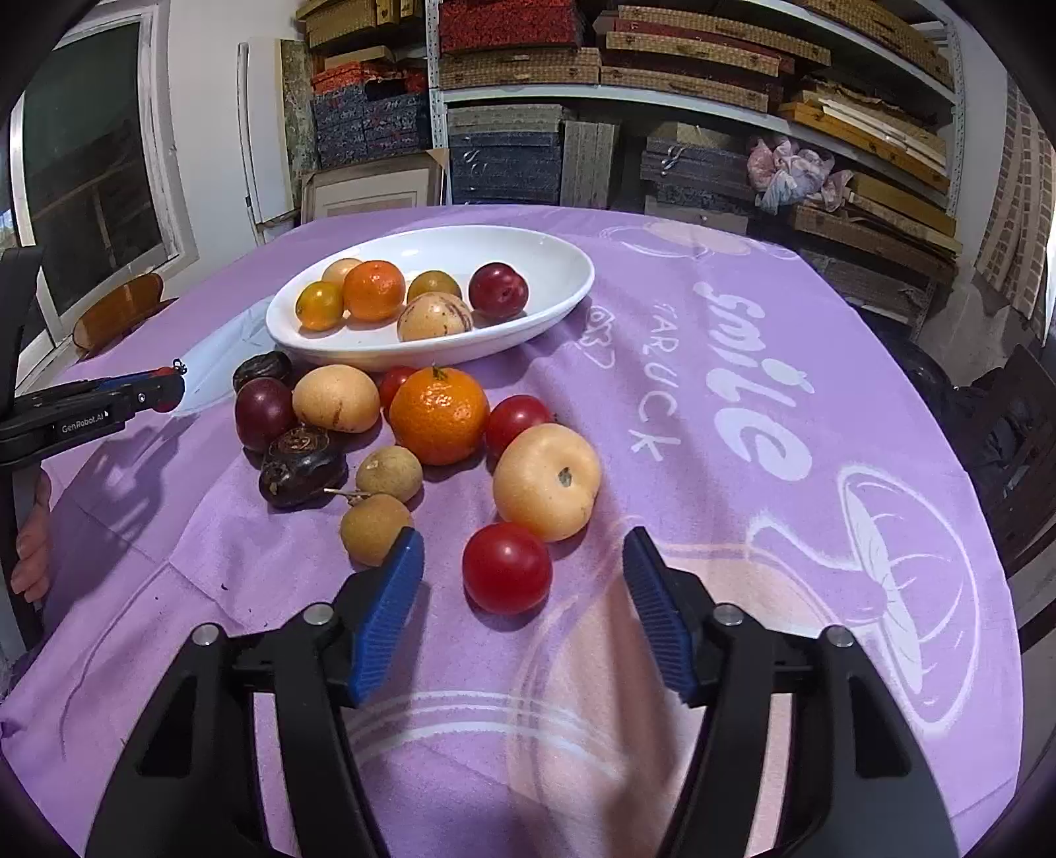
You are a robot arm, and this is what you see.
**Question:** In the OpenGL convention, where the camera looks down the negative z axis, which object has the more negative z value, the small red tomato at (x=507, y=568) or the dark plum at (x=499, y=291)? Answer in JSON.
**Answer:** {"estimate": "the dark plum"}

**Question:** If the photo is revealed on screen with an upward wipe, which of the dark plum at (x=499, y=291) or the small red tomato at (x=507, y=568) shows up first? Answer in JSON.
**Answer:** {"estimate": "the small red tomato"}

